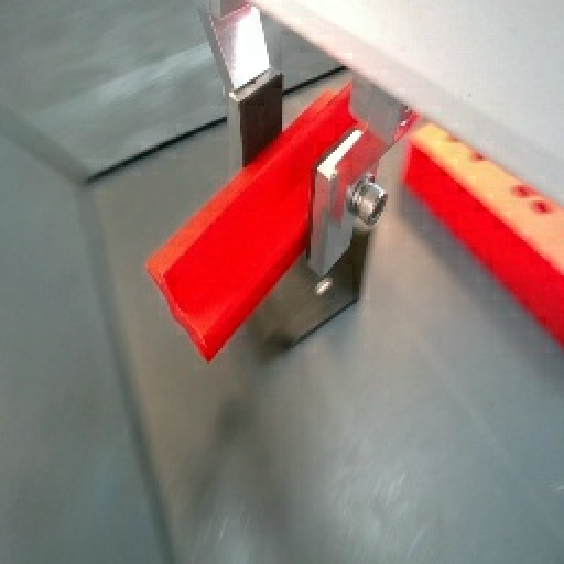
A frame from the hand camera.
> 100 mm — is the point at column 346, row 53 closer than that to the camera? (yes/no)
Yes.
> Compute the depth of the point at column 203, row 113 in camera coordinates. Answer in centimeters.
48.1 cm.
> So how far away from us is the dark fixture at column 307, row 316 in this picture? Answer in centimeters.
32.8 cm.
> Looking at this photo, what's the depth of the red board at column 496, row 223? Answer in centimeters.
32.3 cm.
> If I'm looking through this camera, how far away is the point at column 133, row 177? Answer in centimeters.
44.8 cm.
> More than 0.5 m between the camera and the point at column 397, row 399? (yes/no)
No.
